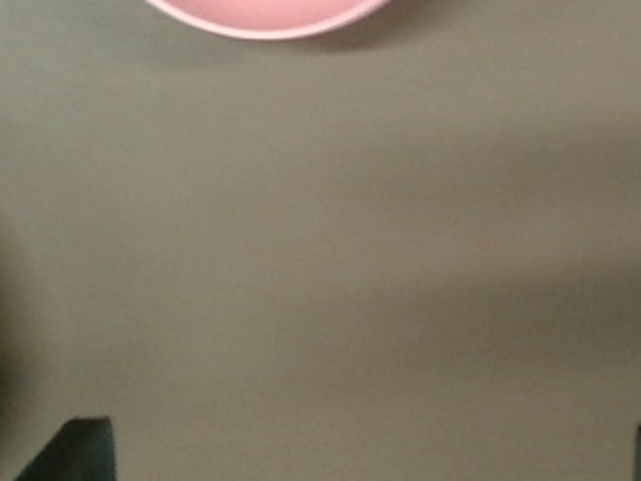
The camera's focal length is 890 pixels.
estimated depth of the spot at pixel x=452, y=299 - 0.38 metres
the spot at pixel x=286, y=176 z-depth - 0.37 metres
estimated depth of the spot at pixel x=53, y=197 - 0.38 metres
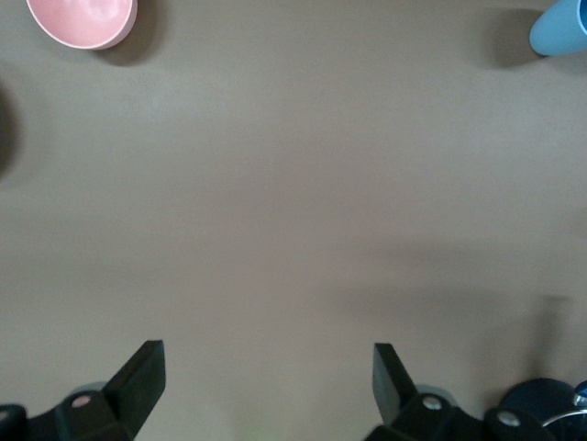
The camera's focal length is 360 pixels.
estimated depth of the spot at pixel x=492, y=78 - 0.50 metres
the spot at pixel x=236, y=249 z-depth - 0.55 metres
estimated depth of the spot at pixel x=479, y=118 - 0.52 metres
